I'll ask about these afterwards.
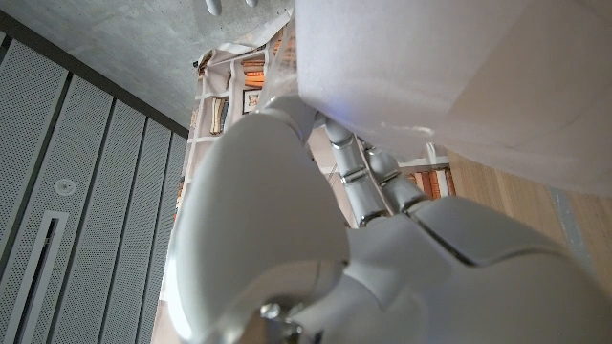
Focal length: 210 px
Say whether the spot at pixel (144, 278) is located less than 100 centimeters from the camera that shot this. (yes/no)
No

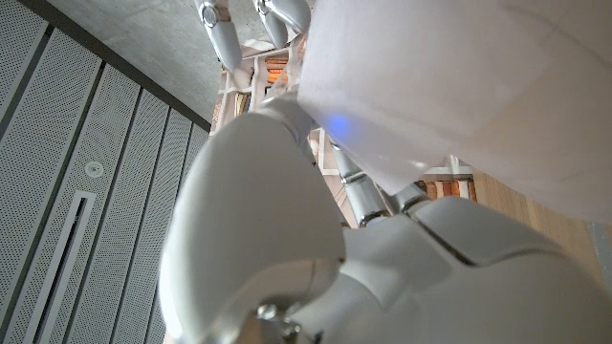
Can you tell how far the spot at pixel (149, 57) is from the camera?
Around 117.6 centimeters

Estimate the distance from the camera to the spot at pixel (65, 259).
Around 93.5 centimeters

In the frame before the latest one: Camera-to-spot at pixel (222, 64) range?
Around 94.7 centimeters

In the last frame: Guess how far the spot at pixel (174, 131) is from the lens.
Around 148.0 centimeters

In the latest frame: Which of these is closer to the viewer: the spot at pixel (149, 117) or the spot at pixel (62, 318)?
The spot at pixel (62, 318)

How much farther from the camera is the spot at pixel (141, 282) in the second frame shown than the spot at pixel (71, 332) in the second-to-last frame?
27.2 centimeters

